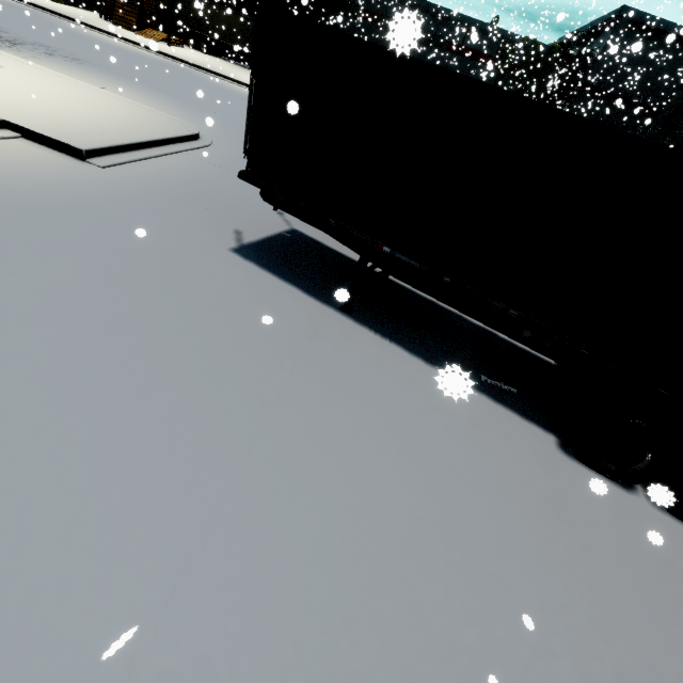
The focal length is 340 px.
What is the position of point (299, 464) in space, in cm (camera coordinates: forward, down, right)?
(366, 132, -45)

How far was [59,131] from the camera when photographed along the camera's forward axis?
8039mm

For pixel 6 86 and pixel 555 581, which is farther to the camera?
pixel 6 86

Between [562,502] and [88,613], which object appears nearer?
[88,613]

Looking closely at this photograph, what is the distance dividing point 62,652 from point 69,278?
174 inches

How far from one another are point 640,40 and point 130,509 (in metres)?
55.4

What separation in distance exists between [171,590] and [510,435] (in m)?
4.44

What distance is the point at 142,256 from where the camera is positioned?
5.71 metres

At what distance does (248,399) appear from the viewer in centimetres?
411

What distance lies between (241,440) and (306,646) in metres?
1.86

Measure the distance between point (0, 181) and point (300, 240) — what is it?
555cm

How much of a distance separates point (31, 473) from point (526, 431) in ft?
19.2

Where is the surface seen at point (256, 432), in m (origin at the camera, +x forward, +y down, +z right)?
(3.81, 1.02, -0.95)

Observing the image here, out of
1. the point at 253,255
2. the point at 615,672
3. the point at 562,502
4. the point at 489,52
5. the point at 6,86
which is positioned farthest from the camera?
the point at 489,52

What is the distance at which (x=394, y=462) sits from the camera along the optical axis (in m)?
4.02

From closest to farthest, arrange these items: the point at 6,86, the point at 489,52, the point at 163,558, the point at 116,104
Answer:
the point at 163,558, the point at 6,86, the point at 116,104, the point at 489,52

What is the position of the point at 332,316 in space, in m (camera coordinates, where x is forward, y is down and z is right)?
(5.93, -0.44, -0.16)

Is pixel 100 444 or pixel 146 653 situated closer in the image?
pixel 146 653

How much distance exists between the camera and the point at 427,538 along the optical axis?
3457 millimetres

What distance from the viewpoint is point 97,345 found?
410 cm

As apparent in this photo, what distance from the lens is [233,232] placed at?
7266mm

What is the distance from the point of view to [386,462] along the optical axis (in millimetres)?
3994

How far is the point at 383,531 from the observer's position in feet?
11.1
